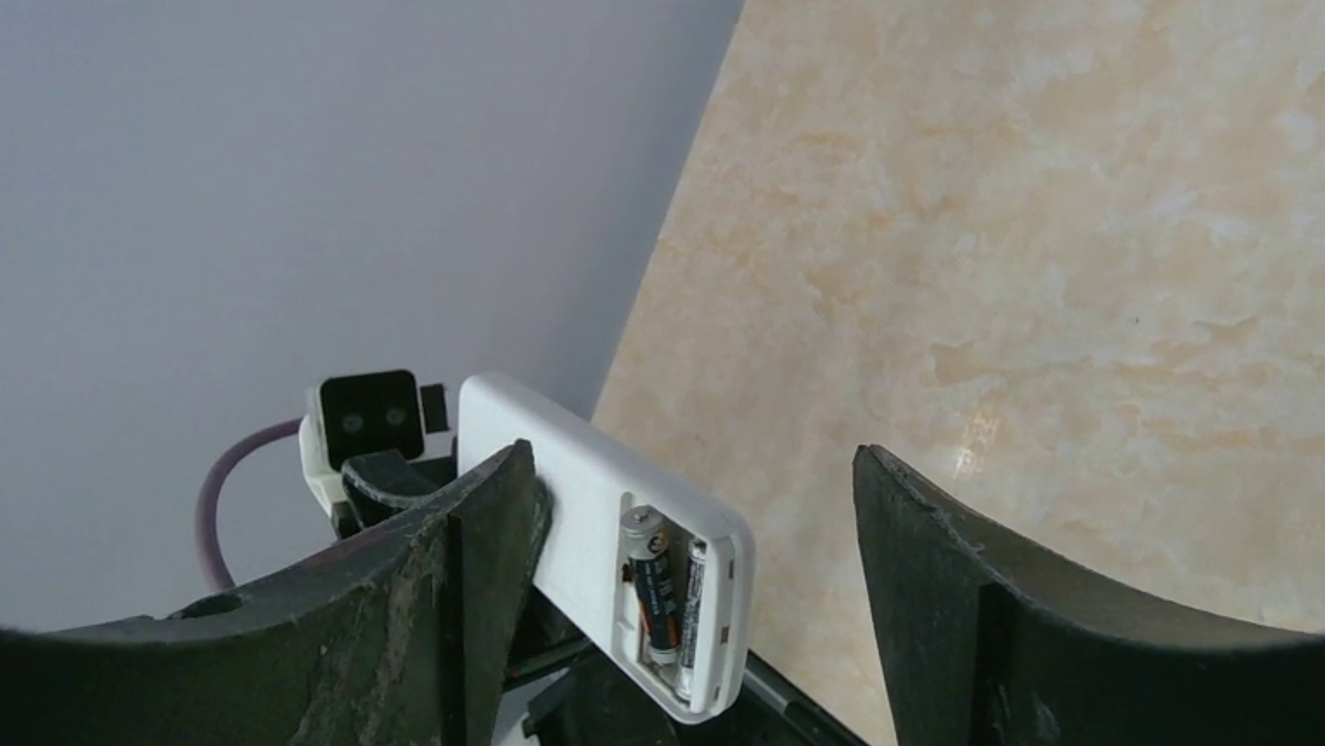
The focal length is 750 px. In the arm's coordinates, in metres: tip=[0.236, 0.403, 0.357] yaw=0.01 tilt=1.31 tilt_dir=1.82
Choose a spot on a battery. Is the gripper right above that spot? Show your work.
Battery: pixel (644, 525)
Going straight down, the gripper lands at: (1139, 564)
Offset right in the image ≈ -0.032 m
Offset up in the image ≈ -0.009 m (as if seen from straight overhead; perspective puts the point's pixel above the landing spot)
Image right, in the arm's axes = (cos(yaw), sin(yaw)) = (cos(0.01), sin(0.01)) = (1.000, 0.010)
Image up, in the arm's axes = (-sin(yaw), cos(yaw)) = (-0.010, 1.000)
Move = offset right × image right + offset up × image up = -0.032 × (1.000, 0.010) + (-0.009) × (-0.010, 1.000) = (-0.032, -0.009) m
New position = tip + move = (0.236, 0.403) + (-0.032, -0.009) = (0.204, 0.394) m
Distance to move = √((-0.032)² + (-0.009)²) = 0.033 m
Lined up (within 0.02 m)? 0.033 ≥ 0.02, so no
